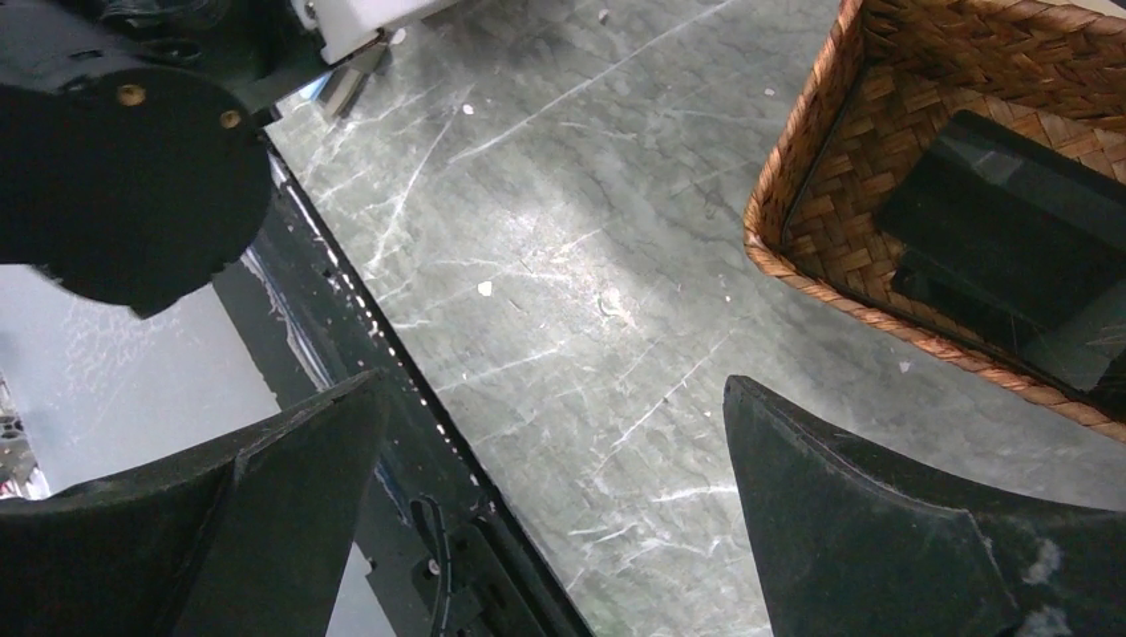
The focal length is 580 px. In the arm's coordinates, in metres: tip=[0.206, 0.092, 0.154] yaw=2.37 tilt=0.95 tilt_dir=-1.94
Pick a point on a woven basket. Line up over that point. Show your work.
Woven basket: at (1019, 60)
Going straight down, the gripper lands at: (707, 348)
Gap right in the image ~ 0.113 m
Gap up in the image ~ 0.100 m
Image right, in the arm's axes = (cos(yaw), sin(yaw)) = (cos(2.37), sin(2.37)) = (-0.717, 0.697)
Image up, in the arm's axes = (-sin(yaw), cos(yaw)) = (-0.697, -0.717)
Move = gap right * image right + gap up * image up = 0.113 * (-0.717, 0.697) + 0.100 * (-0.697, -0.717) = (-0.151, 0.007) m
Target = tip + move = (0.206, 0.092) + (-0.151, 0.007) = (0.055, 0.099) m
Length of the move = sqrt((-0.151)**2 + 0.007**2) = 0.151 m
Lined up already (within 0.02 m)? 0.151 >= 0.02, so no
